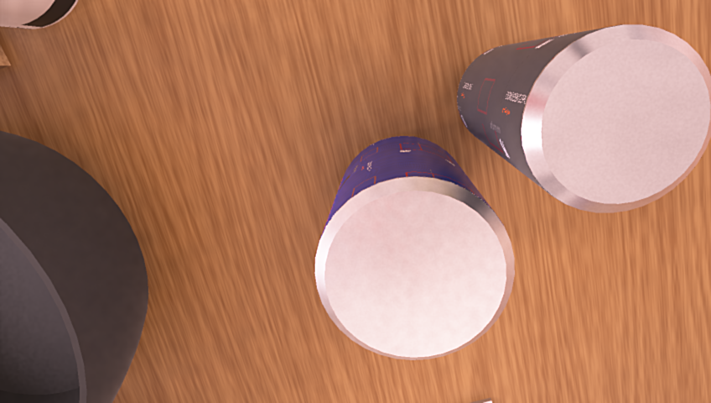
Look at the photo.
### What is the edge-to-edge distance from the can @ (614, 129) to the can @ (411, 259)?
16mm

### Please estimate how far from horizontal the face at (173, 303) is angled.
0 degrees

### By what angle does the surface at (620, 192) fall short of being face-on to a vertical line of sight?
0 degrees

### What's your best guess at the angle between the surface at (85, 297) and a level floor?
88 degrees

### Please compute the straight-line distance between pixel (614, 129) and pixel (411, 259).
77mm

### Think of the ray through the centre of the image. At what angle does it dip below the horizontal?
74 degrees

